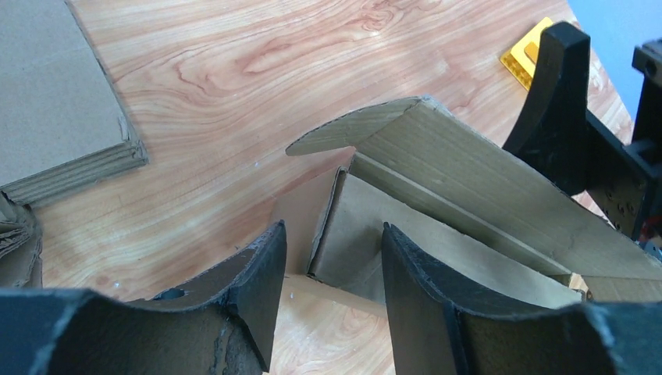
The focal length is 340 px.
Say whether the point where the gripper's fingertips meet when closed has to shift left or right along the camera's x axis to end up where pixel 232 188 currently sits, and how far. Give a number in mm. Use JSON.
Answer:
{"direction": "left", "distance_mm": 66}

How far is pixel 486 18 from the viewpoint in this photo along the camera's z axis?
1.320 feet

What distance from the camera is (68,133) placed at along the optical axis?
147 mm

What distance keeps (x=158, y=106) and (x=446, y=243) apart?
18.4cm

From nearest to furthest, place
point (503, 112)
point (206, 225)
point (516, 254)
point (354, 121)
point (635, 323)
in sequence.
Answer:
point (635, 323), point (354, 121), point (516, 254), point (206, 225), point (503, 112)

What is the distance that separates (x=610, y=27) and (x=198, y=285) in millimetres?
717

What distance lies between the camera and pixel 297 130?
24.8cm

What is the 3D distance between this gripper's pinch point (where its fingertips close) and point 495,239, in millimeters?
83

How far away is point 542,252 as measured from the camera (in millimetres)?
173

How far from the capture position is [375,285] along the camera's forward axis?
0.458 ft

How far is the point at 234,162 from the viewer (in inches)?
8.69

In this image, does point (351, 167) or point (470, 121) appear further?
point (470, 121)

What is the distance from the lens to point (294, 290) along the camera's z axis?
0.722 ft

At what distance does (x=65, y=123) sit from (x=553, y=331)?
189 millimetres

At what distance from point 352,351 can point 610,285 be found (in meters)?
0.16

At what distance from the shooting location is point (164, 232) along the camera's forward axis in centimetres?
19.3

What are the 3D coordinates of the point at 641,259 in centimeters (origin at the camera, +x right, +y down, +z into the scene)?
(15.5, 3.5, 17.0)

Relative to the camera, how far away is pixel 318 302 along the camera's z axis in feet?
0.74

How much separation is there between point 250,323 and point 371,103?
9.30 inches

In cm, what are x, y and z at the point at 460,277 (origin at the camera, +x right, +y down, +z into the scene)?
(3.3, 2.3, 8.9)

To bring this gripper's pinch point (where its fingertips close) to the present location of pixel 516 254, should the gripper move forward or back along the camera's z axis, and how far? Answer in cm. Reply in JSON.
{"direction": "forward", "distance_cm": 2.5}

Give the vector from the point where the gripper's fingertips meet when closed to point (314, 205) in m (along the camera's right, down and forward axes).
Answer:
(-0.009, -0.011, 0.003)

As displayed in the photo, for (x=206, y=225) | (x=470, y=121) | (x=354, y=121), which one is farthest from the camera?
(x=470, y=121)

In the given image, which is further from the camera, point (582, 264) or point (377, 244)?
point (582, 264)

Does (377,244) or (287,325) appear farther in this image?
(287,325)

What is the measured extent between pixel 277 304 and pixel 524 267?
0.419 ft

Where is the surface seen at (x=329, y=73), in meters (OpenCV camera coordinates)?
(-0.007, -0.095, 0.273)
